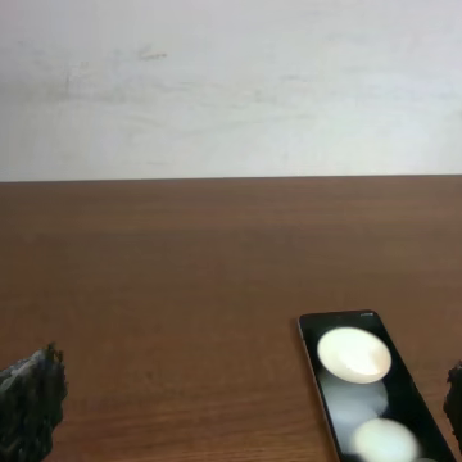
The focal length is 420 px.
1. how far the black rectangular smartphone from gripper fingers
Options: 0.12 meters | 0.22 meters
0.22 meters
